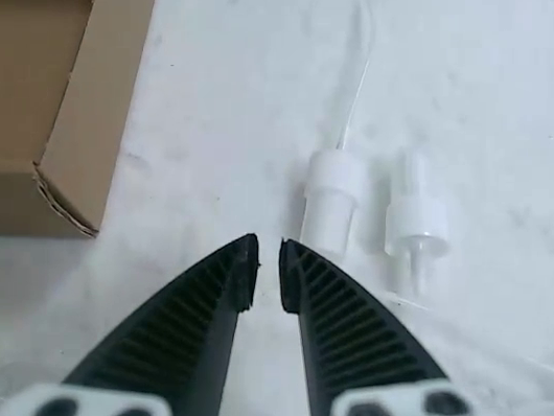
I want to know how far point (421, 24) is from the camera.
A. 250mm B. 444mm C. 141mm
A.

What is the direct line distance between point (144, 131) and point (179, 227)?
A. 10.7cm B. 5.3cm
B.

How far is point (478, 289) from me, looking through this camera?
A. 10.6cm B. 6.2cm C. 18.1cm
C.

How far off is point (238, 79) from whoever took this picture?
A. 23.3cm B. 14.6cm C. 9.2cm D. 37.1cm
A.

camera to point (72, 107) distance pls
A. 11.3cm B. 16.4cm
B.

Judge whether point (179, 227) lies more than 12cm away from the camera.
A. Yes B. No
A.

